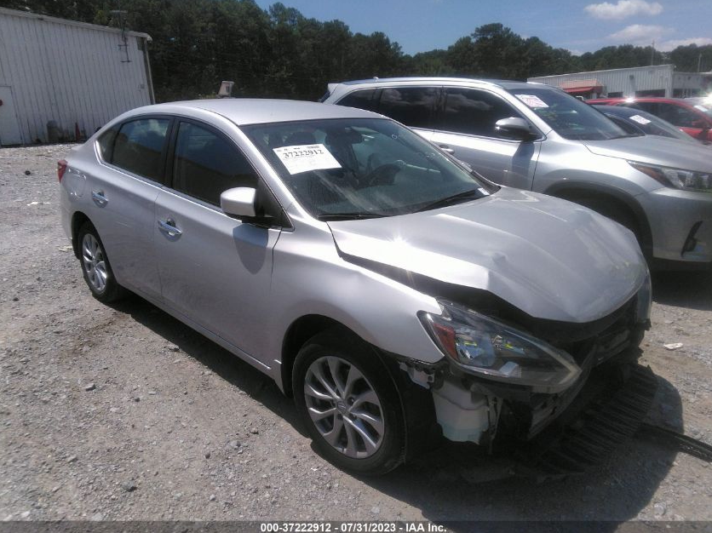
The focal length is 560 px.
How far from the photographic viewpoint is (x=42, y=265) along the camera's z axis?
5.89m

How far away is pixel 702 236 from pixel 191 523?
171 inches

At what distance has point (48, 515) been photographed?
254 centimetres

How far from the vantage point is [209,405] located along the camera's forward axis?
342 centimetres

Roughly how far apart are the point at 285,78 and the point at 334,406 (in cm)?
6031

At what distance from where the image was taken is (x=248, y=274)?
3.06 meters

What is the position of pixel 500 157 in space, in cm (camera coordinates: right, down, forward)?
(141, -106, 552)

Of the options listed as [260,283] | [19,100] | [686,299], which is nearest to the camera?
[260,283]

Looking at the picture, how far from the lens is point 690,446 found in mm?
2928

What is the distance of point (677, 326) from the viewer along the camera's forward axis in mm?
4432

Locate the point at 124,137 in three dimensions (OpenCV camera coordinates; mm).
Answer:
(-1813, -1012, 4429)

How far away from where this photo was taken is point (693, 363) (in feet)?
12.6

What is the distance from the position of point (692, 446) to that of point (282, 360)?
218 centimetres

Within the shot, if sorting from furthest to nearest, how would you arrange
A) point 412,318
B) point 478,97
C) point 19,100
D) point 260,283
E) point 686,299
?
point 19,100 → point 478,97 → point 686,299 → point 260,283 → point 412,318

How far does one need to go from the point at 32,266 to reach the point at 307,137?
13.0ft

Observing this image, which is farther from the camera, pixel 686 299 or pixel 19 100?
pixel 19 100

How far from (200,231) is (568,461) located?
91.8 inches

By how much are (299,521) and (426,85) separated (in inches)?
196

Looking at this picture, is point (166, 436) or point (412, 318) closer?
point (412, 318)

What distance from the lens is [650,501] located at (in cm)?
258

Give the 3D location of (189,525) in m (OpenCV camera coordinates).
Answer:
(-0.73, 1.14, 2.49)

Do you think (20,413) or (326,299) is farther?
(20,413)

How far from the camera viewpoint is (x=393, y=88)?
6501mm
